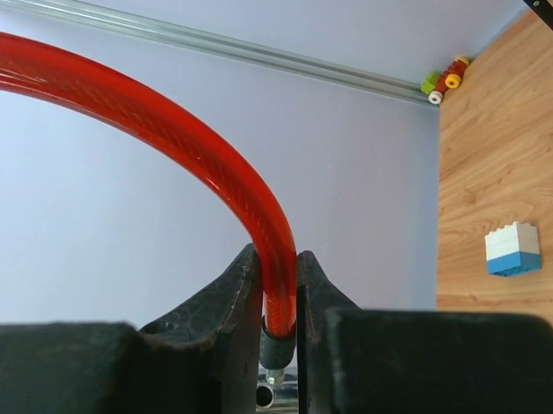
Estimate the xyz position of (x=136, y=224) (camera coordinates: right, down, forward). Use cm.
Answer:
(-25.5, 3.2, 71.9)

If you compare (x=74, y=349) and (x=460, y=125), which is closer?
(x=74, y=349)

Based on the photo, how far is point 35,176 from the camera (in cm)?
71.3

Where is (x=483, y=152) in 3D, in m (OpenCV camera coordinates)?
(0.352, -0.092, 0.634)

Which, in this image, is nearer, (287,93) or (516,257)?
(516,257)

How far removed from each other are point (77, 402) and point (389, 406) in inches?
0.95

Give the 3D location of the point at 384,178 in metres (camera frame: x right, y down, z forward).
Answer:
(0.233, -0.061, 0.817)

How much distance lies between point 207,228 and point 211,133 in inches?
25.59

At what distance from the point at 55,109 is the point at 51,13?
0.680ft

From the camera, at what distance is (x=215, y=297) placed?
0.303ft

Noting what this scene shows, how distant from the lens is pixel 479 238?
60.6 centimetres

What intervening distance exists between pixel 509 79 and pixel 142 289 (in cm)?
71.5

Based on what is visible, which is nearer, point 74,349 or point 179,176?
point 74,349

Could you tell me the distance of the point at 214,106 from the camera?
2.624 feet

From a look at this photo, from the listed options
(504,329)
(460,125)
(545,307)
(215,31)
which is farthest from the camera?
(215,31)

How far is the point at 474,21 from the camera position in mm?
658

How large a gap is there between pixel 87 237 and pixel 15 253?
115 mm

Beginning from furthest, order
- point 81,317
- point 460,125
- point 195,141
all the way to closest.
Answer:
point 460,125 → point 81,317 → point 195,141

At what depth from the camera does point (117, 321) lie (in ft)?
2.22

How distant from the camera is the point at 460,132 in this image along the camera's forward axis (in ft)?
2.35

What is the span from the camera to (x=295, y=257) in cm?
12.2

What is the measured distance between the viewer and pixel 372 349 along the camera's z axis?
0.03 meters

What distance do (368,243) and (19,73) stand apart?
29.14 inches
